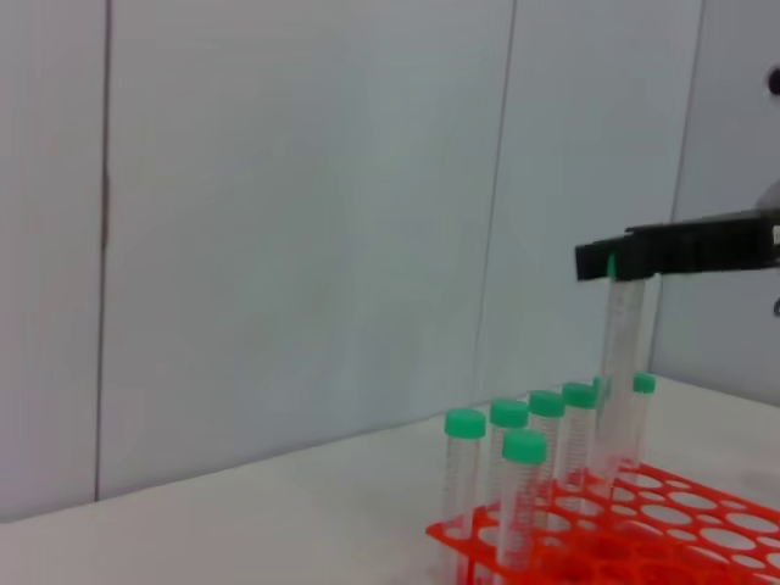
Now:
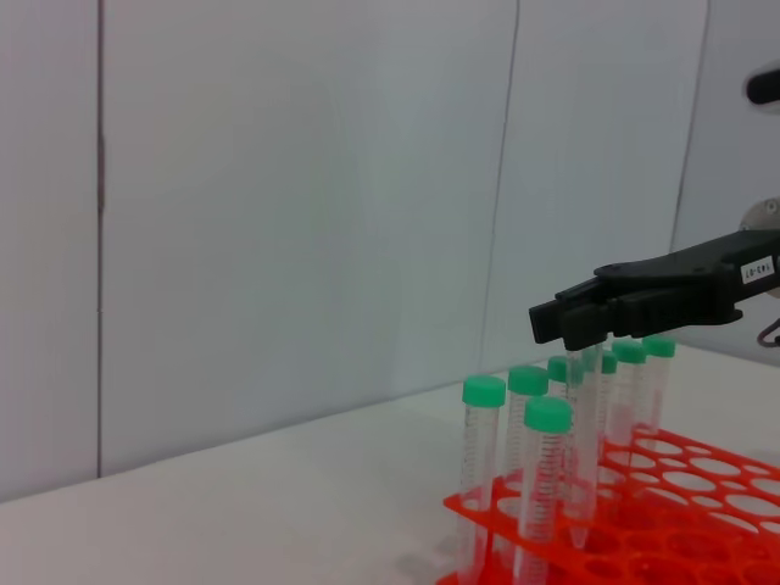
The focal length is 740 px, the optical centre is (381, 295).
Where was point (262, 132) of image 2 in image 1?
[262, 169]
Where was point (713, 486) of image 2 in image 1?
[689, 520]
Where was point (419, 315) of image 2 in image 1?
[412, 346]
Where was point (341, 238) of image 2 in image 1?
[337, 270]
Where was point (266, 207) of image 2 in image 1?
[264, 241]
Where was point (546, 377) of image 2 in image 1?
[526, 410]
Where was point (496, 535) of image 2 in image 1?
[477, 563]
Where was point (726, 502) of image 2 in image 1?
[701, 535]
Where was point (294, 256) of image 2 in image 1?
[290, 288]
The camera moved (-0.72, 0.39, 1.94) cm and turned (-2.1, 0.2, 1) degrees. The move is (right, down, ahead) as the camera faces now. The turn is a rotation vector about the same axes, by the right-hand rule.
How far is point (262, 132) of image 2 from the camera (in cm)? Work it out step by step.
In image 1: (262, 169)
Lens distortion: small
With the camera's turn undone = (262, 169) rotated by (2.1, -0.2, -1) degrees = (256, 143)
Shift in y = 143 - 132 = 11 px
Pixels from centre = 143 - 295 = -152 px
Depth = (focal length * move down - pixels from centre * move ahead) / shift = (740 * 0.39 - (-152) * 1.94) / 11 = (288.6 - (-294.88)) / 11 = 583.48 / 11 = 53.0 cm
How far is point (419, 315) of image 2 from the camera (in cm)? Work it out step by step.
In image 1: (412, 346)
Lens distortion: small
With the camera's turn undone = (412, 346) rotated by (2.1, -0.2, -1) degrees = (410, 318)
Shift in x = 410 - 419 = -9 px, too small to triangulate
Depth by eye: about 68.4 cm
